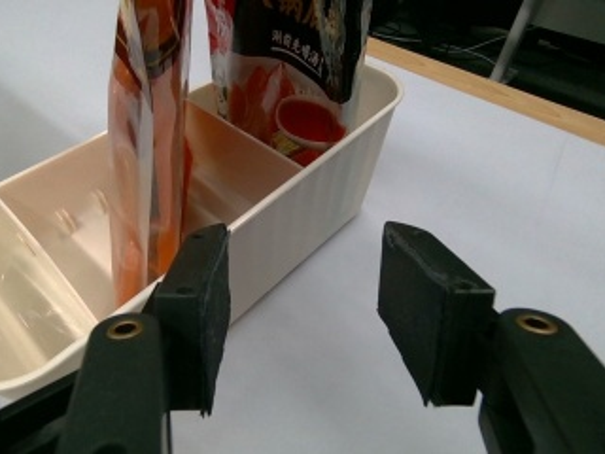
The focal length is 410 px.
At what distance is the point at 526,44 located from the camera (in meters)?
1.85

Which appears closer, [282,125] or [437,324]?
[437,324]

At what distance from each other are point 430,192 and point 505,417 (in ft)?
0.83

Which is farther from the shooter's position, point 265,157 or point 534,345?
point 265,157

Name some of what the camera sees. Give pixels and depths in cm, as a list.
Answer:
- red packet (288, 65): 21.3 cm

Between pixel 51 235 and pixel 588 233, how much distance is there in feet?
1.15

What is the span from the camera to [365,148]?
0.711 feet

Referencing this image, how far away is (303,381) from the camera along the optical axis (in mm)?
209

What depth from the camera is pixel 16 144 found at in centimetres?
31.7

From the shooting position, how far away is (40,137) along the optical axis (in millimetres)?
324

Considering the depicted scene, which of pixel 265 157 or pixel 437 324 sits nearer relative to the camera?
pixel 437 324

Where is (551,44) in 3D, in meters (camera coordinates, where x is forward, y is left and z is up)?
(1.840, -1.064, 0.785)

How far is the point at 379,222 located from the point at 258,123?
105 mm

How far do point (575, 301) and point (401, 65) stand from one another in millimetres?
297

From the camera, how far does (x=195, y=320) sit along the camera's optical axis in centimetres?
7.1

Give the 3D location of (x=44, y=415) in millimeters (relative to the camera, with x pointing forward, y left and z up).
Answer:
(61, 40, -30)

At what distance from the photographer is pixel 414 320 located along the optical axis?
3.30 inches

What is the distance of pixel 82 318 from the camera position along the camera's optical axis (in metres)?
0.21
